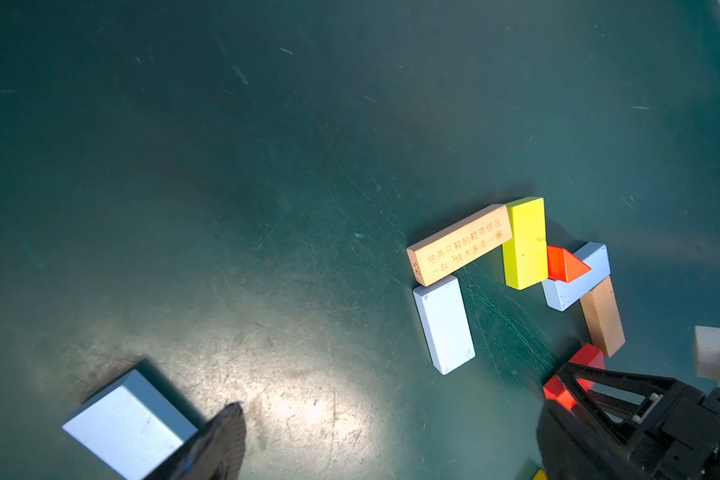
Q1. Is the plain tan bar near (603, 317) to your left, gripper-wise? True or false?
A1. False

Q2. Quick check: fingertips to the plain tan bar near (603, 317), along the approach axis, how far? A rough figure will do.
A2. Approx. 13 centimeters

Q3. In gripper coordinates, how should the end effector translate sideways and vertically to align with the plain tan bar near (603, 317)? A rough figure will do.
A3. 18 centimeters right; 9 centimeters down

